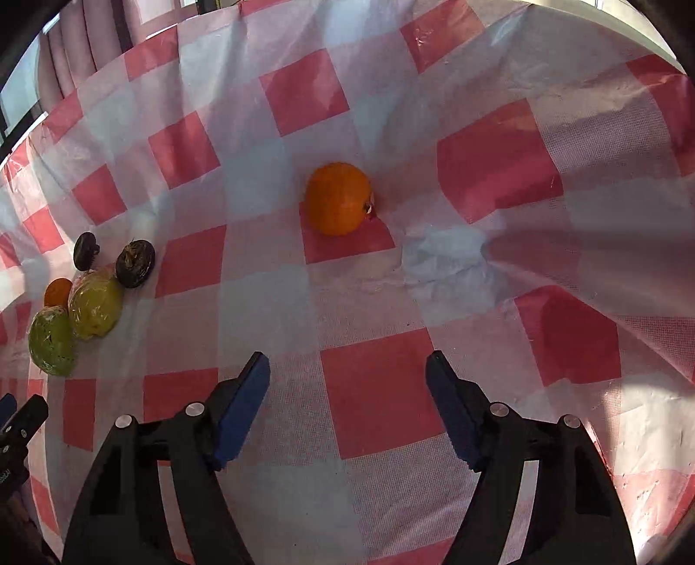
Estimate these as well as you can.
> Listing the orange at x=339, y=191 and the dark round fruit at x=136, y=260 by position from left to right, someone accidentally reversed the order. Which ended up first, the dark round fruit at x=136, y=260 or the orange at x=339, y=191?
the orange
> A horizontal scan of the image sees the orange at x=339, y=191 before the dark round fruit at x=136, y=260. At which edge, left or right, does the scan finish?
left
